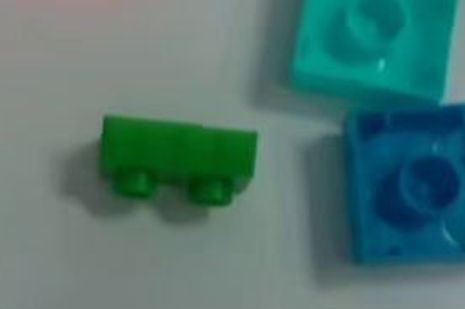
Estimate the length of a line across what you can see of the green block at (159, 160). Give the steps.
Real size ≈ 3.2 cm
Opposite edges: (99, 154), (255, 171)
Apparent size = √((255 - 99)² + (171 - 154)²) = 157 px
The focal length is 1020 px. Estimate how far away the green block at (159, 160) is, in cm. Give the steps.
Depth = focal length × real size / apparent size = 1020 × 3.2 / 157 = 20.8 cm
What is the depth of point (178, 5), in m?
0.23
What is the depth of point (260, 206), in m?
0.22
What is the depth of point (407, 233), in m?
0.21
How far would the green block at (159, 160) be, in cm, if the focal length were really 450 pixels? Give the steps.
Depth = focal length × real size / apparent size = 450 × 3.2 / 157 = 9.2 cm
